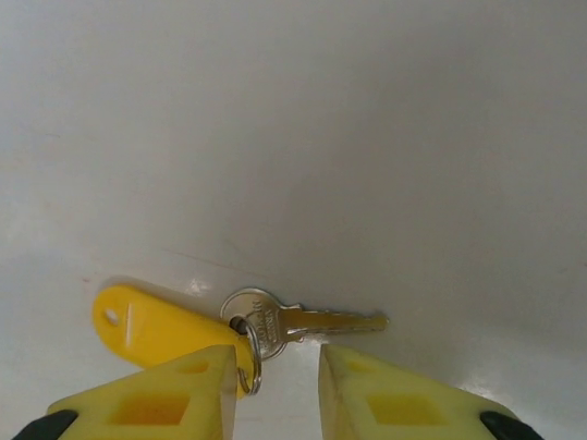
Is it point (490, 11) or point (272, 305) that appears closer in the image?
point (490, 11)

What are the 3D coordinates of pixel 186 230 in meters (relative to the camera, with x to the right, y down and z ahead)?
(-0.026, 0.002, 0.102)

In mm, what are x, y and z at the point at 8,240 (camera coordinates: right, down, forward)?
(-82, 6, 118)

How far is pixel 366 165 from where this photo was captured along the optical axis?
0.088 metres

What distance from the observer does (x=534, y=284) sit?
8.6 centimetres

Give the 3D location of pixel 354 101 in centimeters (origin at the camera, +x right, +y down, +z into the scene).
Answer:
(1.2, -2.3, 8.5)

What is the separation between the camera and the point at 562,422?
93 millimetres

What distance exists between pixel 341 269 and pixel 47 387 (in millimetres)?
103

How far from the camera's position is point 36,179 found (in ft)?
0.358

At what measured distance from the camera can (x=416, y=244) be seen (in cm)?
9.0

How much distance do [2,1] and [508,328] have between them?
13.6cm

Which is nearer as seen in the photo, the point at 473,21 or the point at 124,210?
the point at 473,21

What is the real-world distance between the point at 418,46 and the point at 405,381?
0.197 feet

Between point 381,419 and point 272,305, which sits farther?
point 272,305

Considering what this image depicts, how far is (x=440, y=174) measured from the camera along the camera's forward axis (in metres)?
0.085

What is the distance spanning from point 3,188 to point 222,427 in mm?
89

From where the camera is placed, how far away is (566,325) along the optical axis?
87 mm

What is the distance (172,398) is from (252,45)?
0.225ft

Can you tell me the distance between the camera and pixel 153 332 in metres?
0.107

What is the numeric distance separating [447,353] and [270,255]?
44 mm

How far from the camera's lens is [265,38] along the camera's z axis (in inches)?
3.37
